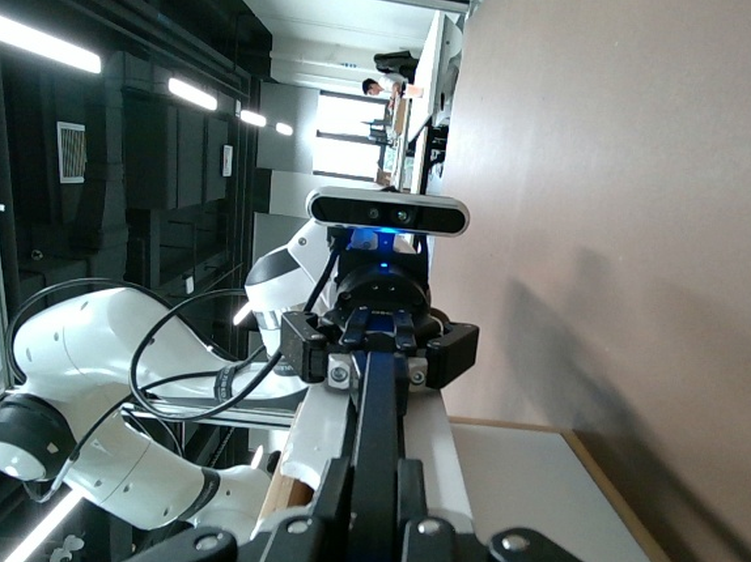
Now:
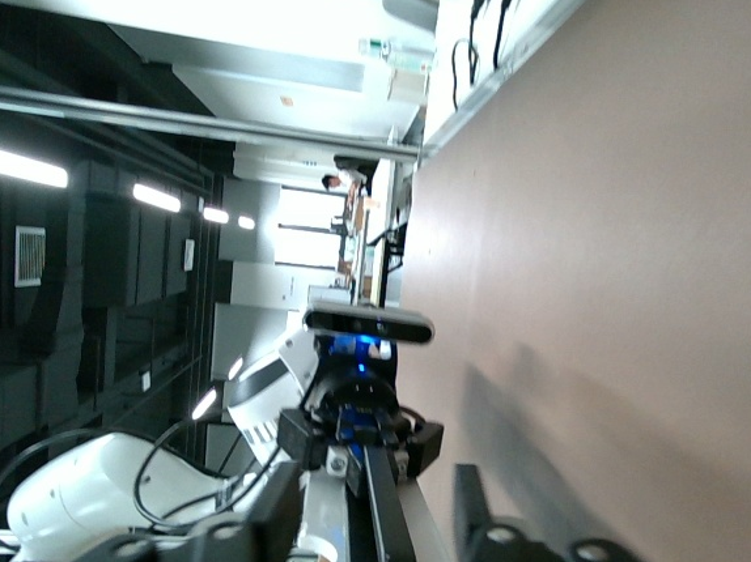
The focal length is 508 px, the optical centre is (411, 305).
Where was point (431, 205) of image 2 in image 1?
[483, 50]
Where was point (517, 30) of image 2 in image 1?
out of view
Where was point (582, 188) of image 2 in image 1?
out of view
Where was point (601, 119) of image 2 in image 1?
out of view
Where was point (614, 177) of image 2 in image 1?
out of view
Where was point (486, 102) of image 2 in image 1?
out of view
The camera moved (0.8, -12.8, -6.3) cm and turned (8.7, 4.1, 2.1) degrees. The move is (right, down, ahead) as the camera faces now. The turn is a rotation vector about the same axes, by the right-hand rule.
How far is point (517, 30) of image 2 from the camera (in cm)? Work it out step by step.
In image 1: out of view, so can't triangulate
Depth by eye ≈ 55.9 cm
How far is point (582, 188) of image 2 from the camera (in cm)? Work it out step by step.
In image 1: out of view, so can't triangulate
Depth by eye ≈ 39.5 cm
